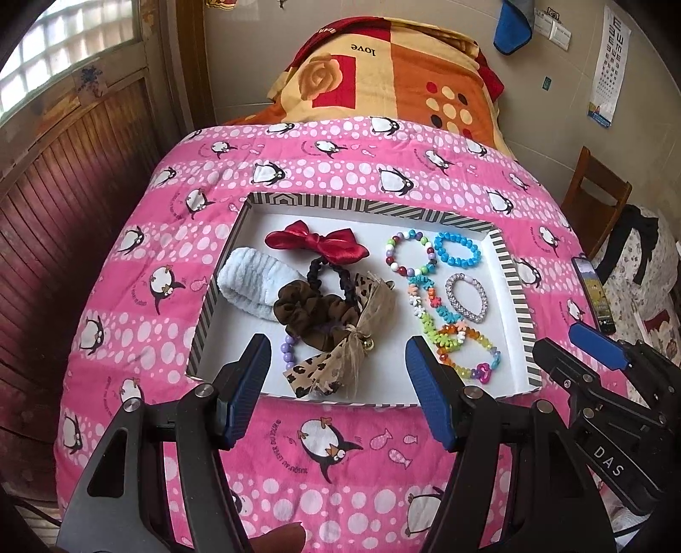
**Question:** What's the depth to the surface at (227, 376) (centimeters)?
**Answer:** Roughly 9 centimeters.

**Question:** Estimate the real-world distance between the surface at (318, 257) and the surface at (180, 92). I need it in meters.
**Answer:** Roughly 0.64 meters.

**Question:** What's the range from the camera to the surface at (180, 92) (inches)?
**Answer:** Roughly 18 inches.

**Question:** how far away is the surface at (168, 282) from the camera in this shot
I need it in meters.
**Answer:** Roughly 0.26 meters.

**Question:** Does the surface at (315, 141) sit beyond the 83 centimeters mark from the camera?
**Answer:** No.

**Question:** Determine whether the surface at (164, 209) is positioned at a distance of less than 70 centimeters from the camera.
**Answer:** Yes.

